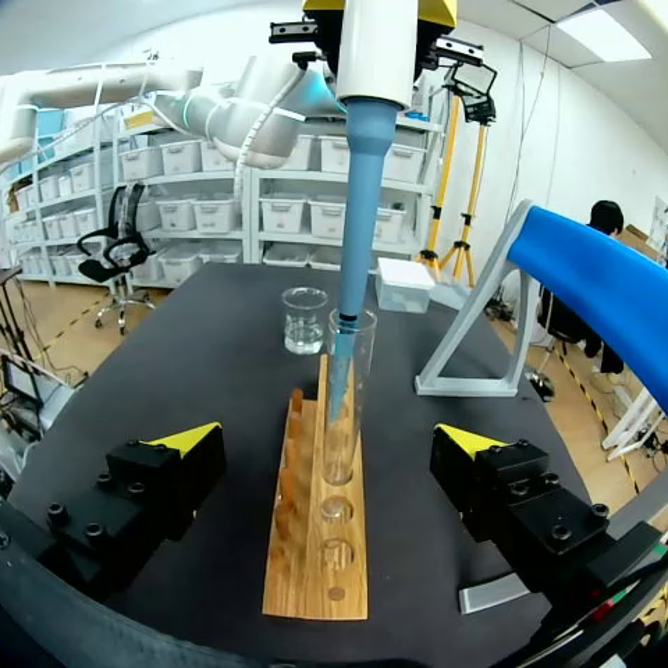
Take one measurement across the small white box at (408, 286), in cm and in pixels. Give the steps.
Physical span ≈ 11.0 cm
Edge pixels: (376, 283), (432, 289)
Apparent span = √((432 − 376)² + (289 − 283)²) = 56 px
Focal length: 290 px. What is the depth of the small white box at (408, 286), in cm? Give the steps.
Distance from the camera = focal length × physical span ÷ apparent span = 290 × 11.0 ÷ 56 = 57.0 cm
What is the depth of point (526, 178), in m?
1.886
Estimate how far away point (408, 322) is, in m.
0.543
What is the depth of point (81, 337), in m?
1.550
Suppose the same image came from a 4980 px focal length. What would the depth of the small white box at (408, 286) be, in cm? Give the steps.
Distance from the camera = focal length × physical span ÷ apparent span = 4980 × 11.0 ÷ 56 = 978.2 cm
